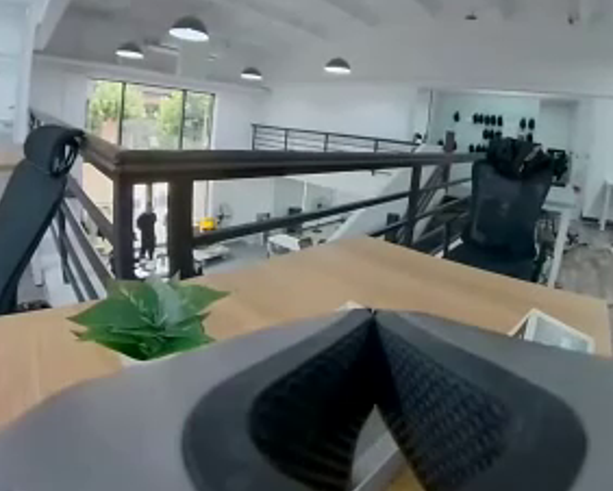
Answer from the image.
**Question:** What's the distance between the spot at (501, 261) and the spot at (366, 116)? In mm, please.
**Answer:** 4637 millimetres.

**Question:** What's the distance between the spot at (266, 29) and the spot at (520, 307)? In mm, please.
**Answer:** 6768 millimetres.

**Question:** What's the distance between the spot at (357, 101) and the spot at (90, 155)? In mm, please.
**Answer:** 5572 millimetres.

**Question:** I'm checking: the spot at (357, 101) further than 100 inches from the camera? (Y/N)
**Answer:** Y.

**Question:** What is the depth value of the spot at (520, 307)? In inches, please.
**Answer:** 27.4 inches.

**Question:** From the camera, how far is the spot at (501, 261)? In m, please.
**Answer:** 1.782 metres.

